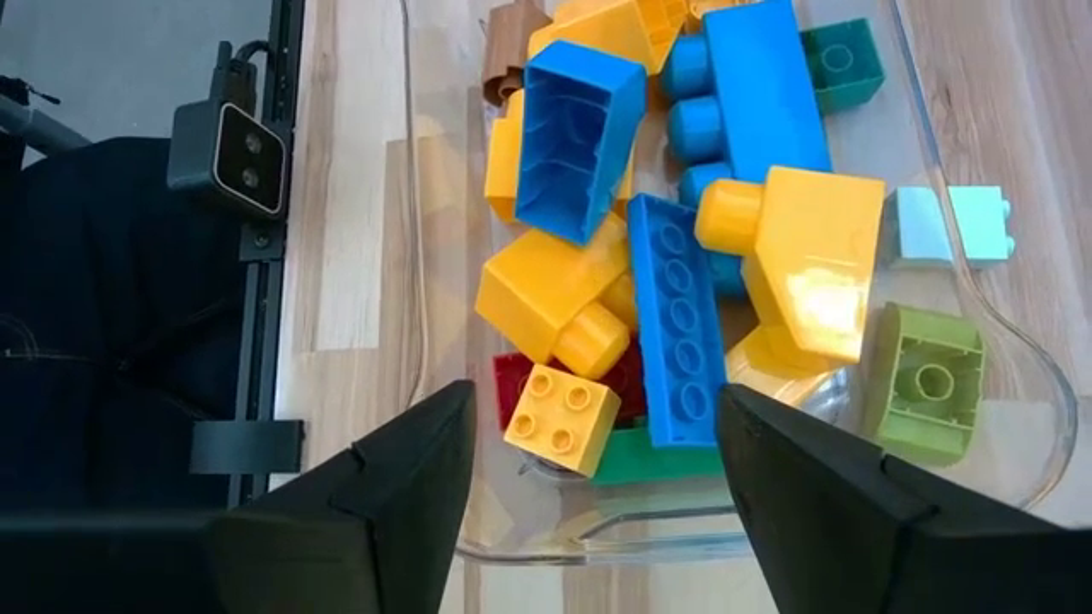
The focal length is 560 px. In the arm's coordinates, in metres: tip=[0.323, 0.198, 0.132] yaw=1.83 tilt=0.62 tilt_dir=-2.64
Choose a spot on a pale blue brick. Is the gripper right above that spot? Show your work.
Pale blue brick: at (954, 222)
Spot straight below the gripper: (621, 427)
Offset right in the image ≈ 0.141 m
Offset up in the image ≈ 0.084 m
Image right, in the arm's axes = (cos(yaw), sin(yaw)) = (cos(1.83), sin(1.83)) = (-0.256, 0.967)
Image up, in the arm's axes = (-sin(yaw), cos(yaw)) = (-0.967, -0.256)
Move = offset right · image right + offset up · image up = 0.141 · (-0.256, 0.967) + 0.084 · (-0.967, -0.256) = (-0.117, 0.115) m
New position = tip + move = (0.323, 0.198) + (-0.117, 0.115) = (0.206, 0.313) m
Distance to move = √((-0.117)² + 0.115²) = 0.164 m
Lined up (within 0.02 m)? 0.164 ≥ 0.02, so no
